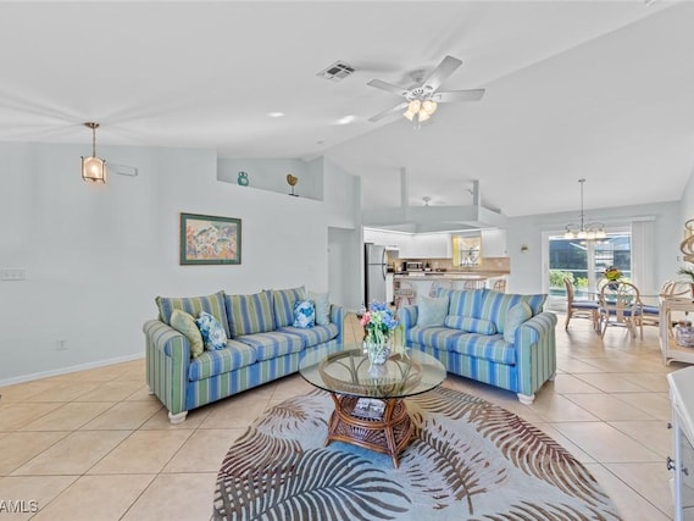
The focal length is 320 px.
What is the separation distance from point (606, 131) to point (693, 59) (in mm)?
1371

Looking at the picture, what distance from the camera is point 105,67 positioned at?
2.24 metres

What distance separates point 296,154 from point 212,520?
5289mm

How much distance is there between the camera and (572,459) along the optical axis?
82.3 inches

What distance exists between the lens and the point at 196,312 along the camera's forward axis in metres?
3.17

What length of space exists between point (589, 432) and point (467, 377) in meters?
1.11

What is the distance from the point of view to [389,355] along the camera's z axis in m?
2.68

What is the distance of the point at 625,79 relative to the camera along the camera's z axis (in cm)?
347

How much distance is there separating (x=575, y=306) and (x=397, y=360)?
4.51 m

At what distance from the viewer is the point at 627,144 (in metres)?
4.67

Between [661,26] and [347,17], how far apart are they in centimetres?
272

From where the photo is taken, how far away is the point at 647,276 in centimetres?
659

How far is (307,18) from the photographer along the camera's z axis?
2.09 metres

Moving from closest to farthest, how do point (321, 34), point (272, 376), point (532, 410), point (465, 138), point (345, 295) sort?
point (321, 34) → point (532, 410) → point (272, 376) → point (465, 138) → point (345, 295)

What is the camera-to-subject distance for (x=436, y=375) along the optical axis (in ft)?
7.90

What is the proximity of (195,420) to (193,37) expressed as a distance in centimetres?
283

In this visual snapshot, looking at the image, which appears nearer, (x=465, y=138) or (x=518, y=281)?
(x=465, y=138)

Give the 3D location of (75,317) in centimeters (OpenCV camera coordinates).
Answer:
(-317, 67, 373)

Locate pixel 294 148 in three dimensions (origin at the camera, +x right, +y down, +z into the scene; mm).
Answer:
(-874, -1848, 5324)

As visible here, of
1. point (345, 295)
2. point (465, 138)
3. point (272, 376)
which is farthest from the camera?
point (345, 295)

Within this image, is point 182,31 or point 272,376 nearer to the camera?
point 182,31

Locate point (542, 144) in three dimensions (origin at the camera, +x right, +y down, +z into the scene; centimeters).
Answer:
(296, -176, 494)

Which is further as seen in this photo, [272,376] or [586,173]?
[586,173]
